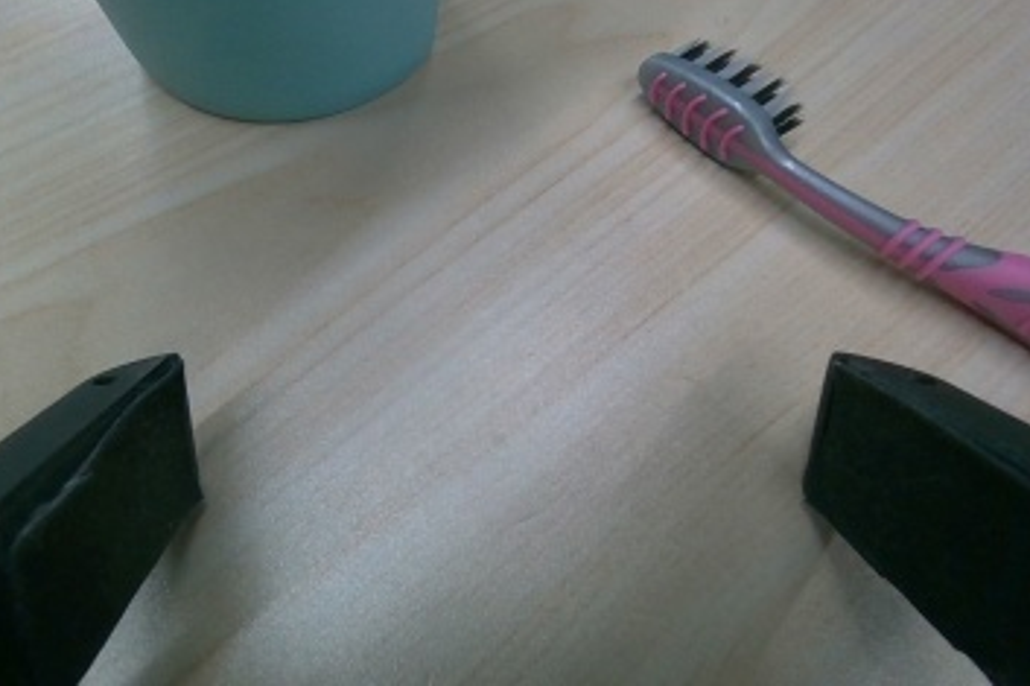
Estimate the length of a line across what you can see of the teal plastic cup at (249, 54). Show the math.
True size ≈ 5.9 cm
Endpoints: (132, 54), (427, 54)
Size in the image = 427 - 132 = 295 px
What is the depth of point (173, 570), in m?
0.092
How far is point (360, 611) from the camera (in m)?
0.090
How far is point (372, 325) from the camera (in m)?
0.110
